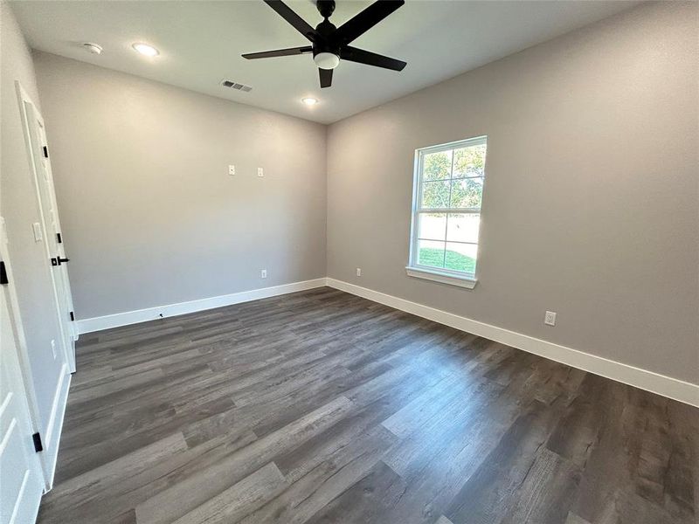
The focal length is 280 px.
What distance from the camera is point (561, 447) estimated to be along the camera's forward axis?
1589 mm

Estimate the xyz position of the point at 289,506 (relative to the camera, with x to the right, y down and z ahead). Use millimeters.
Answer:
(-270, 1103, 1244)

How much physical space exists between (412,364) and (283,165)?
3409 mm

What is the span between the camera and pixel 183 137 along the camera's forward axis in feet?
11.1

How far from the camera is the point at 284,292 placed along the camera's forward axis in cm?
454

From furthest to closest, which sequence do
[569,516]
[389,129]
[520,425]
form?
1. [389,129]
2. [520,425]
3. [569,516]

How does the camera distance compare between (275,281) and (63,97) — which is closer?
(63,97)

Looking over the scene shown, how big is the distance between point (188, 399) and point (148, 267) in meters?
2.07

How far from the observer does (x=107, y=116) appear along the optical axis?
2.89m

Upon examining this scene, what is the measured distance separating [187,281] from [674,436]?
460 centimetres

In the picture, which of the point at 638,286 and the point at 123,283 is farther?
the point at 123,283

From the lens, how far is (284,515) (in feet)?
3.95

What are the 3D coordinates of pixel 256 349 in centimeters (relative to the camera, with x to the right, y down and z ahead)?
(-90, 85, 267)

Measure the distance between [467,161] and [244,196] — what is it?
295 cm

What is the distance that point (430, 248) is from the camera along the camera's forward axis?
3521 mm

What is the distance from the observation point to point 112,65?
2.81 m

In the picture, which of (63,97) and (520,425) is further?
(63,97)

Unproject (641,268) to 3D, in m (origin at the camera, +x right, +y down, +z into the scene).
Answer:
(2.23, 0.05, 2.10)

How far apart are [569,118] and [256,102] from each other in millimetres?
3541

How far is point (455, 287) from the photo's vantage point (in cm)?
323

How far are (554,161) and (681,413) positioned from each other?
2049 millimetres

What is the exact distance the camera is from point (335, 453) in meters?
1.52

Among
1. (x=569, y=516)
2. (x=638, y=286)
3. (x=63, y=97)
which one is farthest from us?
(x=63, y=97)
